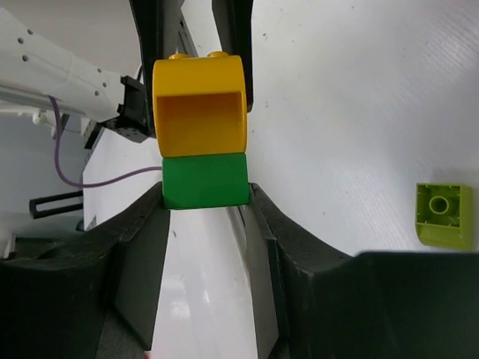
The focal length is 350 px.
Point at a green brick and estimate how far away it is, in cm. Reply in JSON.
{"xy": [205, 180], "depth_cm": 12.8}
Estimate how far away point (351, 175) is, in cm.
33.7
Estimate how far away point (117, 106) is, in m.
0.513
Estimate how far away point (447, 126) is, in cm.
27.4
